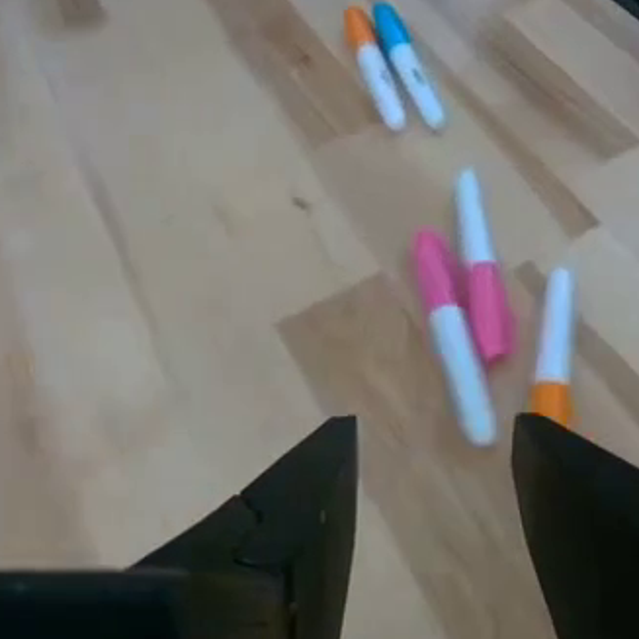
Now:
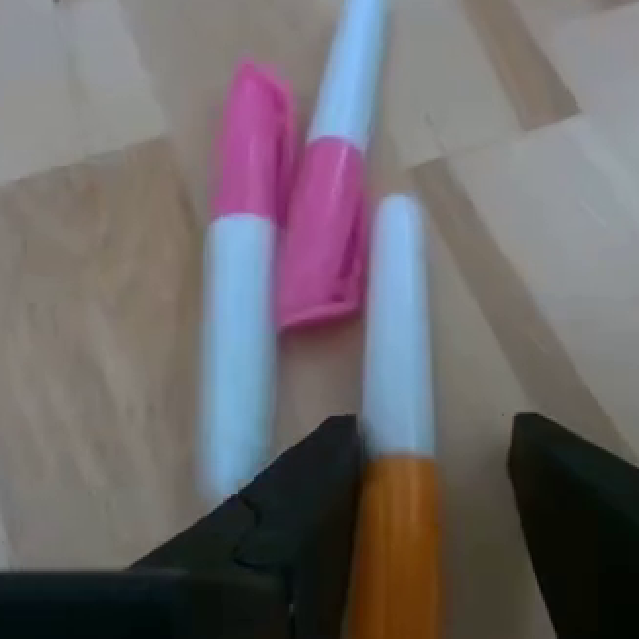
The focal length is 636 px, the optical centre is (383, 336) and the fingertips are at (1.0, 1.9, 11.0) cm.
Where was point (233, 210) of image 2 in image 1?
[440, 305]
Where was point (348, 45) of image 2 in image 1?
[471, 211]
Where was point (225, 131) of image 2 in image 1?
[420, 266]
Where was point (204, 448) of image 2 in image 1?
[460, 420]
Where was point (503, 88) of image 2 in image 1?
[554, 217]
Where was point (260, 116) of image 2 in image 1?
[437, 256]
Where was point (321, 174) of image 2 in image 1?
[481, 281]
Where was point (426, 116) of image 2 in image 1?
[515, 239]
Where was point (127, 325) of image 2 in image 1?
[387, 371]
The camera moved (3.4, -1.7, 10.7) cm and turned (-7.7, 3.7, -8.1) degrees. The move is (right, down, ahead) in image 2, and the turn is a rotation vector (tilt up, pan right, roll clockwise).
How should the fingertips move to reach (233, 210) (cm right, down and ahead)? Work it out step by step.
Same point in image 1: (440, 305)
Lens distortion: small
Without the rotation = (440, 305) rotated by (7.7, -3.7, 8.1) degrees = (409, 224)
Parallax in x = 409 − 233 = 176 px
Pixels from centre = 409 − 383 = 26 px
Depth = (focal length × move right − pixels from centre × move ahead) / parallax = (636 × 3.4 − 26 × 10.7) / 176 = (2162.4 − 278.2) / 176 = 1884.2 / 176 = 10.7 cm
Right of the camera = (x − centre x) × depth / focal length = (233 − 383) × 10.7 / 636 = -2.5 cm
Down from the camera = (y − centre y) × depth / focal length = (210 − 336) × 10.7 / 636 = -2.1 cm
From the fingertips = (right, down, depth) − fingertips = (-2.5, -2.1, 10.7) − (1.0, 1.9, 11.0) = (-3.5, -4.0, -0.3) cm
Between the fingers? no
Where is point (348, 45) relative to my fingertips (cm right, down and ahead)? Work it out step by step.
Same point in image 1: (471, 211)
Lens distortion: small
Without the rotation = (471, 211) rotated by (7.7, -3.7, 8.1) degrees = (455, 132)
Parallax in x = 455 − 348 = 107 px
Pixels from centre = 455 − 383 = 72 px
Depth = (focal length × move right − pixels from centre × move ahead) / parallax = (636 × 3.4 − 72 × 10.7) / 107 = (2162.4 − 770.4) / 107 = 1392 / 107 = 13.0 cm
Right of the camera = (x − centre x) × depth / focal length = (348 − 383) × 13.0 / 636 = -0.7 cm
Down from the camera = (y − centre y) × depth / focal length = (45 − 336) × 13.0 / 636 = -5.9 cm
From the fingertips = (right, down, depth) − fingertips = (-0.7, -5.9, 13.0) − (1.0, 1.9, 11.0) = (-1.7, -7.8, 2.0) cm
Between the fingers? no
